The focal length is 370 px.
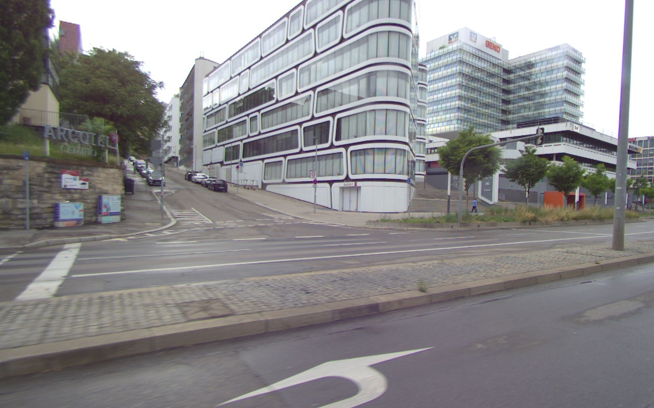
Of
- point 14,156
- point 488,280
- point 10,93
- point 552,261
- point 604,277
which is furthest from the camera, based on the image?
point 10,93

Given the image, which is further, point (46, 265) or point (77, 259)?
point (77, 259)

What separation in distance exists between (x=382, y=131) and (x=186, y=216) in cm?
1975

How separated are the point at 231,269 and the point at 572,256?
27.3 feet

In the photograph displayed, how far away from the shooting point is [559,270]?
800 cm

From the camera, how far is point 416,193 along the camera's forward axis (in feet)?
148

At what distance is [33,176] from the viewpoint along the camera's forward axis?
16.1 meters

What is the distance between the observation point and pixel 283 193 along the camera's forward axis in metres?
47.0

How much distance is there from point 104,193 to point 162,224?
10.5ft

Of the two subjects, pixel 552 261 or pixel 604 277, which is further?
pixel 552 261

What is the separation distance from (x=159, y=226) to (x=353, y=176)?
22.0 m

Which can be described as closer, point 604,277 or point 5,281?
point 5,281

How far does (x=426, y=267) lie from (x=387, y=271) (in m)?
1.04

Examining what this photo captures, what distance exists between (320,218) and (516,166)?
1870 cm

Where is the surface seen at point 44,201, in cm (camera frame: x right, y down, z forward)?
(-1247, -12, 1658)

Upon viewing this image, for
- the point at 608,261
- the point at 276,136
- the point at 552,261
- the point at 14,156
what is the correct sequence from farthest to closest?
1. the point at 276,136
2. the point at 14,156
3. the point at 608,261
4. the point at 552,261

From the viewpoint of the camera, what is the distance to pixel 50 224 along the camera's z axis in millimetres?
16121

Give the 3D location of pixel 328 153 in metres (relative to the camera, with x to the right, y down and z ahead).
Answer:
(0.19, -5.35, 40.96)

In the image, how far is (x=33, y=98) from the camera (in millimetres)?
24991

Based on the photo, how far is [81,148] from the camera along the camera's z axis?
1854cm

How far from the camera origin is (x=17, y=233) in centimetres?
1395

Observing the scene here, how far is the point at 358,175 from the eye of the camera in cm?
3689

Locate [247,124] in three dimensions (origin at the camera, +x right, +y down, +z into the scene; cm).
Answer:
(-1221, -1175, 5764)
